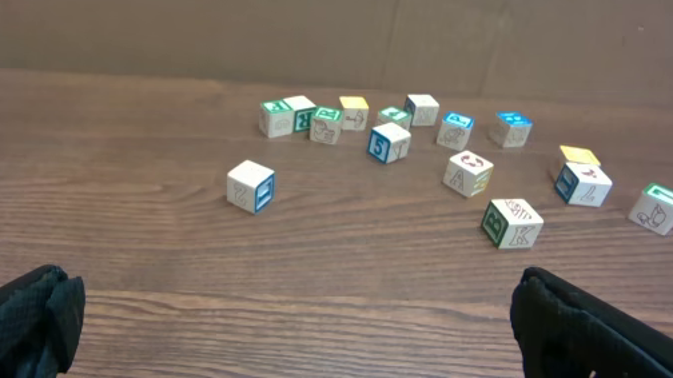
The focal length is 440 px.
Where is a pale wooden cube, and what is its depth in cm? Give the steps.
Location: (513, 223)
Edge pixels: (512, 199), (512, 247)
Span in pixels = 247 - 199 = 48 px
True span ≈ 3.9 cm
Distance from the camera = focal length × true span / span in pixels = 440 × 3.9 / 48 = 35.8 cm
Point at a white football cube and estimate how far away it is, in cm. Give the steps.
Location: (584, 184)
Edge pixels: (580, 205), (585, 165)
Span in pixels = √((585 - 580)² + (205 - 165)²) = 40 px
True span ≈ 3.8 cm
Distance from the camera = focal length × true span / span in pixels = 440 × 3.8 / 40 = 41.8 cm
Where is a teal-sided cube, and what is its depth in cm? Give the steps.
Location: (302, 106)
Edge pixels: (297, 97), (307, 129)
Span in pixels = √((307 - 297)² + (129 - 97)²) = 34 px
True span ≈ 3.8 cm
Distance from the camera = focal length × true span / span in pixels = 440 × 3.8 / 34 = 49.2 cm
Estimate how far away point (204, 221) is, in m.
0.361
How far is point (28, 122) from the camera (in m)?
0.482
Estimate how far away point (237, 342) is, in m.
0.267
